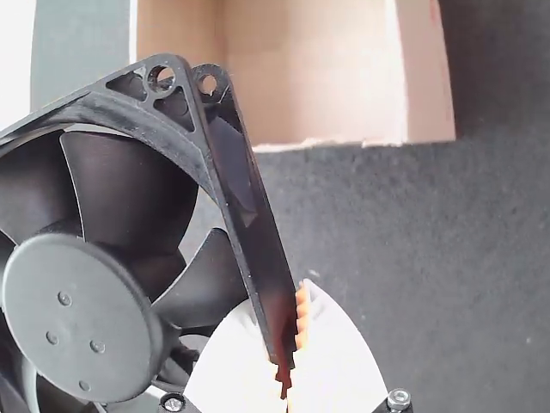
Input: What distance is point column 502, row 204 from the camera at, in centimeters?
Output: 24.5
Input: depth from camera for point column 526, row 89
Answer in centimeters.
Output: 22.8
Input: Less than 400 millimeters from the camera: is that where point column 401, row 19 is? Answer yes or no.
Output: Yes.
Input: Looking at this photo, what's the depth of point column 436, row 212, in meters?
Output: 0.269
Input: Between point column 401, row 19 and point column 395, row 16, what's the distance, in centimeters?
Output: 0.7
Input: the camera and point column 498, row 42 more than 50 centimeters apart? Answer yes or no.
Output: No.
